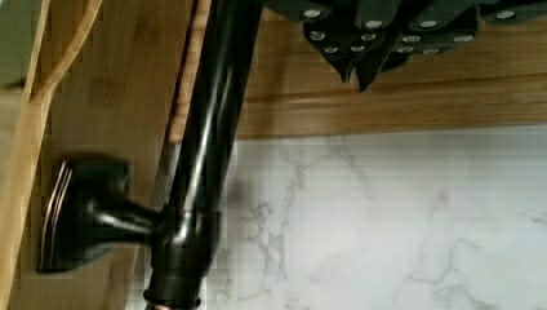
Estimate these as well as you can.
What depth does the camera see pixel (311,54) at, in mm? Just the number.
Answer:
234
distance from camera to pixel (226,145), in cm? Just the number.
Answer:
16.9
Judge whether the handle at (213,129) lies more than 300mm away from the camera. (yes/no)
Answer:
No
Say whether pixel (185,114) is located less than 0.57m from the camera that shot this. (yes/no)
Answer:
Yes
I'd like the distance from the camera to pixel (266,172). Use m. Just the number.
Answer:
0.254
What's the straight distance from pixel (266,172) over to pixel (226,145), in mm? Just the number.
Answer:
88
